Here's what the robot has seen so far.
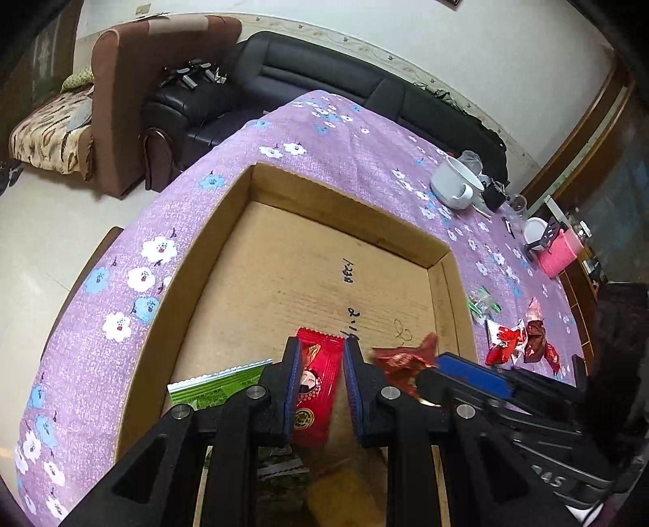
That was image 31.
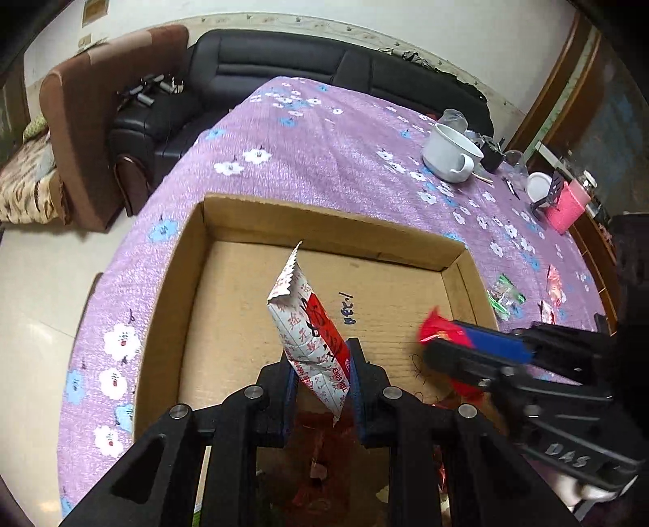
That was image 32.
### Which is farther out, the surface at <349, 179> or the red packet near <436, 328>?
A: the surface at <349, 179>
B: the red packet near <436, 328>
A

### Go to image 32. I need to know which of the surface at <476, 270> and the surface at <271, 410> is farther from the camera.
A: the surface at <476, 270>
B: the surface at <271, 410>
A

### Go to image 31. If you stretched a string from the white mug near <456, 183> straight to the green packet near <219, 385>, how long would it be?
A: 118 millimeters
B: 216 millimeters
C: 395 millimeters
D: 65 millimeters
C

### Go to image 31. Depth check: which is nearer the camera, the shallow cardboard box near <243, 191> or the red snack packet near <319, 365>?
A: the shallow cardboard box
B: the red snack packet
B

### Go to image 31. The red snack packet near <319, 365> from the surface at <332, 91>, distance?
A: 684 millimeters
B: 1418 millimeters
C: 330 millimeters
B

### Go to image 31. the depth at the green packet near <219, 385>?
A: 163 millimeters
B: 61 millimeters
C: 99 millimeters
C

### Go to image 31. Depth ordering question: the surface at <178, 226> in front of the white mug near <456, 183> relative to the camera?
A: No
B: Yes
B

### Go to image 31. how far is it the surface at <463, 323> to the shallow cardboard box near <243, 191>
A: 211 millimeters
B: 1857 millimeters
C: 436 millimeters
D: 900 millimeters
A

